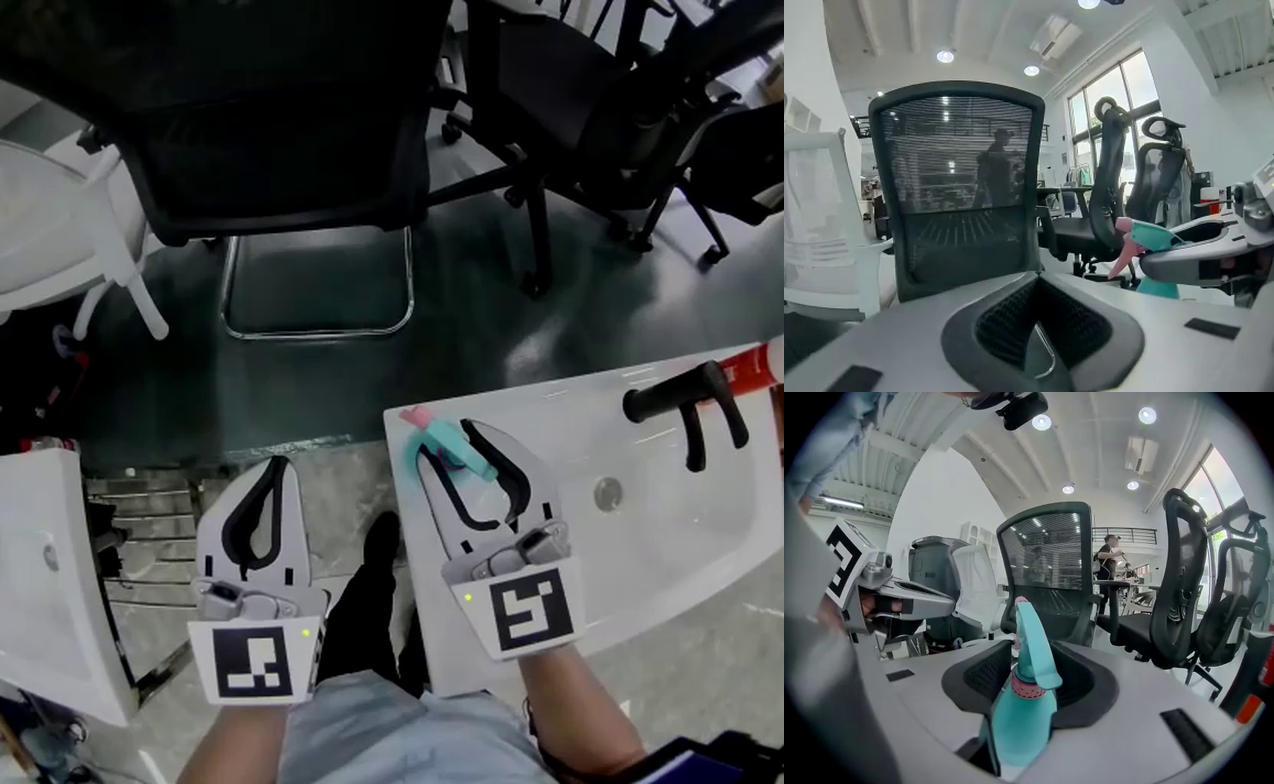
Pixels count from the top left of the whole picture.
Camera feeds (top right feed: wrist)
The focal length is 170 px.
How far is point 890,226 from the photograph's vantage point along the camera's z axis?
1.369ft

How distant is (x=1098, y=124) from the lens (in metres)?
4.461

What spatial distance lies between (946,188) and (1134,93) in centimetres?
470.9

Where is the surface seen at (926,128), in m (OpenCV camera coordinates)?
(-0.254, -0.165, 0.358)

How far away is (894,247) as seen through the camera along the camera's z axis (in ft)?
1.367

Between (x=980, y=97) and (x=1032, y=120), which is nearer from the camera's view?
(x=980, y=97)

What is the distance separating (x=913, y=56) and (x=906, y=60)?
25.7 cm

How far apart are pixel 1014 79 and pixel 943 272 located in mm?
6389

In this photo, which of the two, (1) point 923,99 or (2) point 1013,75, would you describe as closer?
(1) point 923,99

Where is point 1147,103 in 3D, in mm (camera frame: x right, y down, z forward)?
(2707, -2085, 2987)

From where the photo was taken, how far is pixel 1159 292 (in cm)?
13.3

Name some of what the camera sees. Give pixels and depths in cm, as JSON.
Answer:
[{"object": "bottle", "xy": [1153, 236], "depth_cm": 14.9}]

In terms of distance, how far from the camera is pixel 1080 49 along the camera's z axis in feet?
11.665

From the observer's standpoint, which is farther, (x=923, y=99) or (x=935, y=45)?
(x=935, y=45)

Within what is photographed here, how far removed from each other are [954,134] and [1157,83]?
425.4 centimetres

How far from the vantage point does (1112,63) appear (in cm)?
336.8

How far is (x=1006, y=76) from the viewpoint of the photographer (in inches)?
197.22

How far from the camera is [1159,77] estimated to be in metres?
2.476
